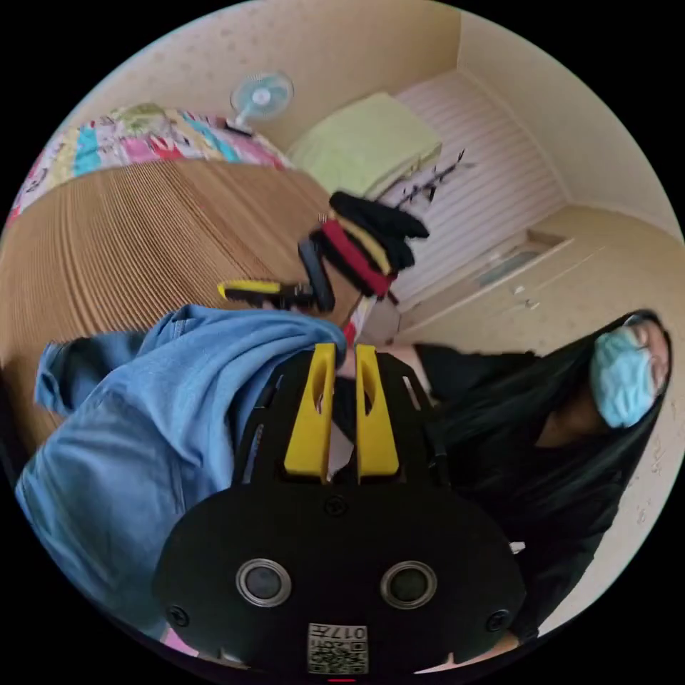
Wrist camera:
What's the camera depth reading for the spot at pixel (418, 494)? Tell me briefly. Its depth is about 4.8 cm.
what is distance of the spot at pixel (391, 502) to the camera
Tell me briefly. The spot at pixel (391, 502) sits about 4.7 cm away.
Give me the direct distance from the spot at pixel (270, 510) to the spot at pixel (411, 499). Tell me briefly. Close to 4.0 cm.
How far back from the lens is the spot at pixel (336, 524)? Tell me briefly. That's 4.2 cm.
